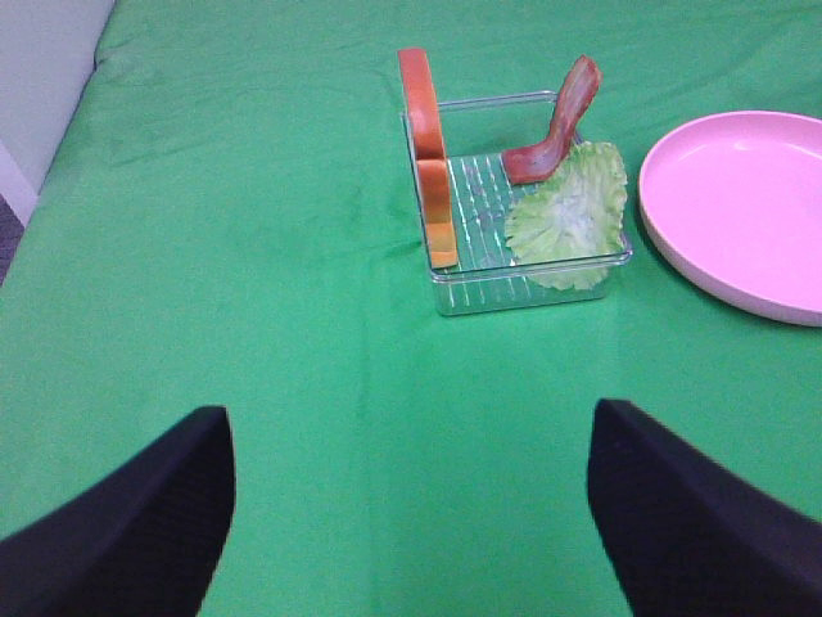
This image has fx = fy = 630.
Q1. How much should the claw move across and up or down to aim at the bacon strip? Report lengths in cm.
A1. 12.7 to the right; 0.3 up

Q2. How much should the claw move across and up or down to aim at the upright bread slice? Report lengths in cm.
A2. 1.6 to the right; 0.6 up

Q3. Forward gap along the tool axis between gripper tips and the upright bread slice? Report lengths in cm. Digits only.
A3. 29.4

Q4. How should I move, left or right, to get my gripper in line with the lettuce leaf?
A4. right

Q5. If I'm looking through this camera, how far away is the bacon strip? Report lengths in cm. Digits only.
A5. 52.2

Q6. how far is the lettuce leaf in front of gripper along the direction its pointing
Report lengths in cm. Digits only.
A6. 36.3

